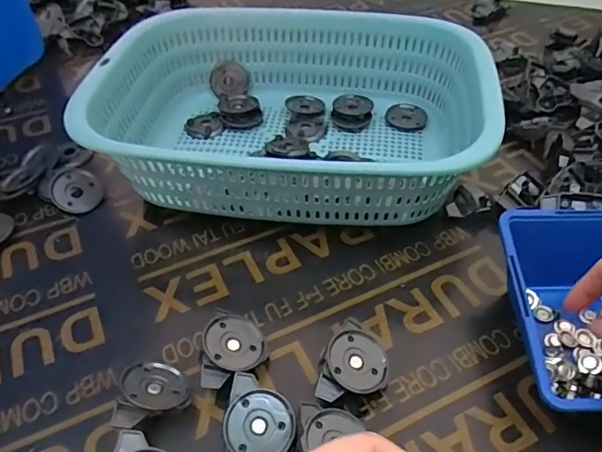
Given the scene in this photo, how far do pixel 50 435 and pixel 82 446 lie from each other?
0.080 ft

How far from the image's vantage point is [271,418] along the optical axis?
12.27 inches

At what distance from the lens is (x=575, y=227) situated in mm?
387

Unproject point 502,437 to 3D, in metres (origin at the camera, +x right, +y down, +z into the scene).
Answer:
(0.126, 0.132, 0.315)

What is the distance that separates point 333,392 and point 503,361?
0.123m

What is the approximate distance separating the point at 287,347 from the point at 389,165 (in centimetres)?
15.0

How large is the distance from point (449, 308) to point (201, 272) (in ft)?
0.644

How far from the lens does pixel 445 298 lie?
1.286 ft

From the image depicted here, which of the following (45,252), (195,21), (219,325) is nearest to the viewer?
(219,325)

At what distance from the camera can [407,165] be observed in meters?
0.373

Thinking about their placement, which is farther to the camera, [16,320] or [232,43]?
[232,43]

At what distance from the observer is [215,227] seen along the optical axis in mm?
458

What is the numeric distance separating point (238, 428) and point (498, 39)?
61.5 cm

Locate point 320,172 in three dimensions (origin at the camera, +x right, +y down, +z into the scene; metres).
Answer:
(0.015, -0.040, 0.383)

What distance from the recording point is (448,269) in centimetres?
41.3

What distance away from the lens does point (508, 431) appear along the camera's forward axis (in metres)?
0.318

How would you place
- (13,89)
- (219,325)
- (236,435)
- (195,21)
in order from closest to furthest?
1. (236,435)
2. (219,325)
3. (195,21)
4. (13,89)

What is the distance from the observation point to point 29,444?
326 mm

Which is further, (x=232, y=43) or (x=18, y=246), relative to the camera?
(x=232, y=43)

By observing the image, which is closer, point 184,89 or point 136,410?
point 136,410

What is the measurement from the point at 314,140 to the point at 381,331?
22.4 centimetres

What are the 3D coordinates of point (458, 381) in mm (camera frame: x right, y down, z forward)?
(106, 105, 343)

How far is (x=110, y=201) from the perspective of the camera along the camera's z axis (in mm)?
485
